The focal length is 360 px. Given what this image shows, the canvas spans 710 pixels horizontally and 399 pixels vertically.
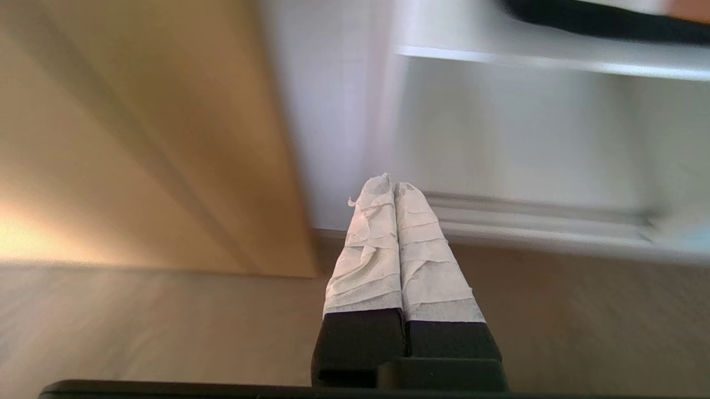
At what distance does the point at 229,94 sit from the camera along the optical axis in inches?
13.08

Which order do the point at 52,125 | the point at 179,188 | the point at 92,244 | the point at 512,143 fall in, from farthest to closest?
the point at 512,143
the point at 92,244
the point at 179,188
the point at 52,125

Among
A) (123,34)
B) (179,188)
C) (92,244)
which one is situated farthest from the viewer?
(92,244)

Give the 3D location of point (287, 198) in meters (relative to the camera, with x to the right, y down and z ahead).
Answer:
(-0.097, -0.008, 0.518)

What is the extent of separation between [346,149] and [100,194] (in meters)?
0.374

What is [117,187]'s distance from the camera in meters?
0.503

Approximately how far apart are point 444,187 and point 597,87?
63.7 cm

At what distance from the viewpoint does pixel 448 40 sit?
554 mm

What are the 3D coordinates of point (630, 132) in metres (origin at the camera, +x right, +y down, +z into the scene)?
(0.819, -0.215, 1.062)

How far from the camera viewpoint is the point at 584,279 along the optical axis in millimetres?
952

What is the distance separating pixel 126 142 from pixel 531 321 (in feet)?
3.062

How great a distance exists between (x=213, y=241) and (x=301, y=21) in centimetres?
46.9

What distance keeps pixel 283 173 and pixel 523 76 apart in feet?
3.294

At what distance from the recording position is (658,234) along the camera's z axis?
888mm

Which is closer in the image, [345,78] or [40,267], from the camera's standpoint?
[345,78]

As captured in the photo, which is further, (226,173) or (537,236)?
(537,236)

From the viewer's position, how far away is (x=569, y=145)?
1.038 meters

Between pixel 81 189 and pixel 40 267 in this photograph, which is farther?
pixel 40 267

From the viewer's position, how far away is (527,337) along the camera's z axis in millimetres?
882

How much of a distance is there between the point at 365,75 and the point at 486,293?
702 millimetres

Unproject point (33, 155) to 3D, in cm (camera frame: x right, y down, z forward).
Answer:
(-39.5, -5.9, 43.8)

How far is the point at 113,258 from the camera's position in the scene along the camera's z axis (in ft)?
2.718

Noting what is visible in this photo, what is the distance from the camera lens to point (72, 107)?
1.166ft
